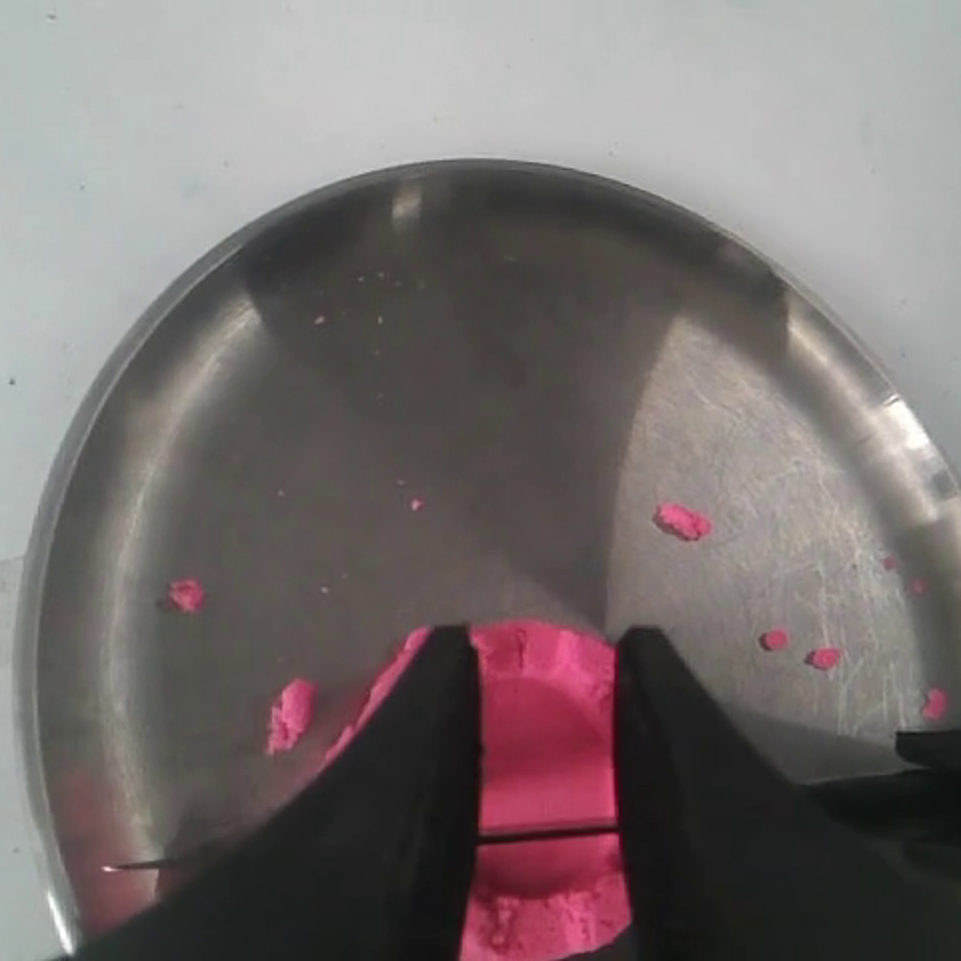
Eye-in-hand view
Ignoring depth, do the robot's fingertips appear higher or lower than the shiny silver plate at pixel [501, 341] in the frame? In the frame, the robot's fingertips appear lower than the shiny silver plate at pixel [501, 341].
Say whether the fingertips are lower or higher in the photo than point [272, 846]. In the photo, the fingertips appear higher than point [272, 846].
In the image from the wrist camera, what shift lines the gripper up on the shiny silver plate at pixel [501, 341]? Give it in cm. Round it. 1cm to the left and 0cm up to line up with the shiny silver plate at pixel [501, 341].
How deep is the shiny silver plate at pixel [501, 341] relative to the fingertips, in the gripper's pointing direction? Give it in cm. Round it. I'd say 16cm.
